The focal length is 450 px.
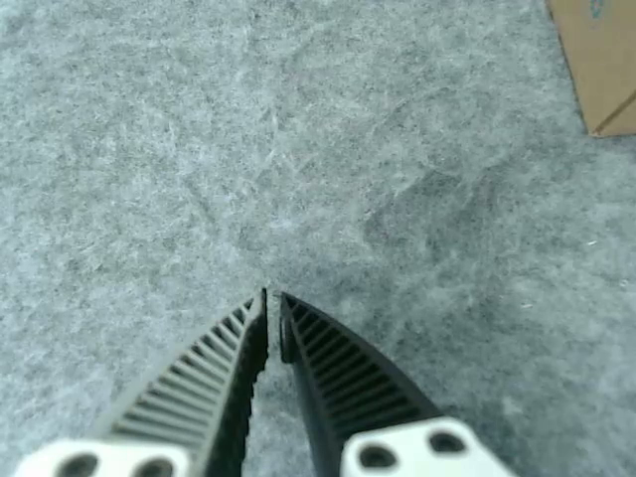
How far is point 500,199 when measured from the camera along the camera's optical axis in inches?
6.30

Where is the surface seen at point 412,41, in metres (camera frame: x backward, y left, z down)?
(-0.183, -0.039, -0.081)

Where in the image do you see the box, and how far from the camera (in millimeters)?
(601, 60), 155 millimeters

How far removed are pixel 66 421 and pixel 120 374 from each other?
0.023 m

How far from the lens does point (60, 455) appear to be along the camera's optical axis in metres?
0.069

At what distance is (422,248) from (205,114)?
0.098m

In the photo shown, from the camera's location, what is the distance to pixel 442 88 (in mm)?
175

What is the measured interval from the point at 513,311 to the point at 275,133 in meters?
0.106

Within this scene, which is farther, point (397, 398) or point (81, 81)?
point (81, 81)

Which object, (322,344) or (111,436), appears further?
(322,344)

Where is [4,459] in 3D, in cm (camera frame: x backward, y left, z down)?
(-14.5, 10.2, 7.1)

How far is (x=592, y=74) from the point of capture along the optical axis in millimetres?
161

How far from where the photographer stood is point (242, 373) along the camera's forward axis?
3.88 inches

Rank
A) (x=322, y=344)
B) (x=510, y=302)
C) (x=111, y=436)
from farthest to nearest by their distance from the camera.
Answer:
(x=510, y=302) → (x=322, y=344) → (x=111, y=436)

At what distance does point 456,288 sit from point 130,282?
0.370ft

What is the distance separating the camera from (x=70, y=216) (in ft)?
0.546

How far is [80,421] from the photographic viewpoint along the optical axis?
0.480 feet

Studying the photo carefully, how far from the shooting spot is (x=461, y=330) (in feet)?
0.482
